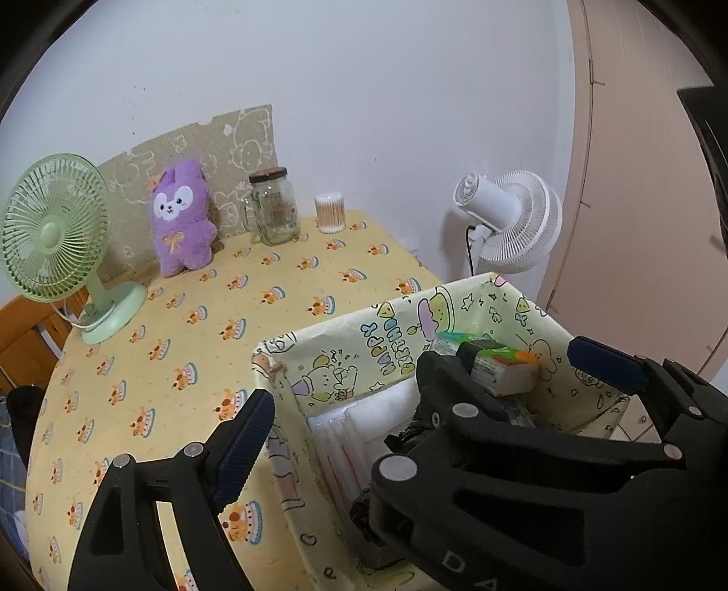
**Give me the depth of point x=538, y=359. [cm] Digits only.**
17.7

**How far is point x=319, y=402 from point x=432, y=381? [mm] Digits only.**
129

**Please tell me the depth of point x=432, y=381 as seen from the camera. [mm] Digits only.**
96

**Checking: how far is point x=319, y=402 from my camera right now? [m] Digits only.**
0.204

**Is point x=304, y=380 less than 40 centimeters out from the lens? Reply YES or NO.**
YES

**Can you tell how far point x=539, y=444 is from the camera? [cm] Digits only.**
5.3

